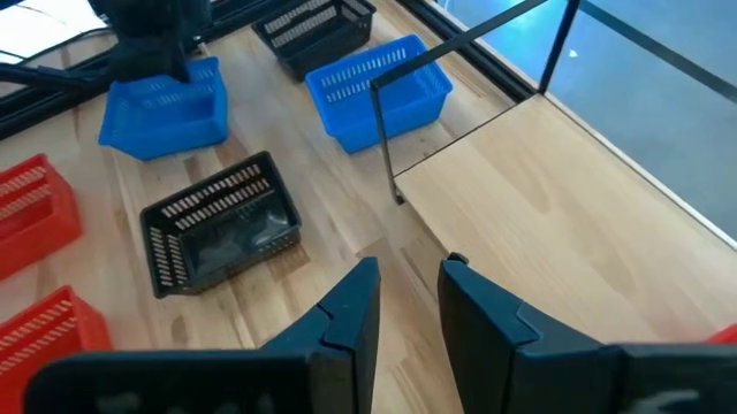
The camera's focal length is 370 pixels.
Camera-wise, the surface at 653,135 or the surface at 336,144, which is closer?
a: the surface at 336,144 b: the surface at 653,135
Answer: a: the surface at 336,144
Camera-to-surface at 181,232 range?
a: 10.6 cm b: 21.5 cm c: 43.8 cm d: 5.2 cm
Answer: c: 43.8 cm
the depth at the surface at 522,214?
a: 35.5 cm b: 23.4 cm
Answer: a: 35.5 cm
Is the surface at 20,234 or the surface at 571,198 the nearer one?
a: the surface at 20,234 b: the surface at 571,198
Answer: b: the surface at 571,198
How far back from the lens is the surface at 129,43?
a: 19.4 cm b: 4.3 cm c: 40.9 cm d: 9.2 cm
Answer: c: 40.9 cm
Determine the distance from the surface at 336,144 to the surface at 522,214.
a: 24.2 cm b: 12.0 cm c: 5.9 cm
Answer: a: 24.2 cm
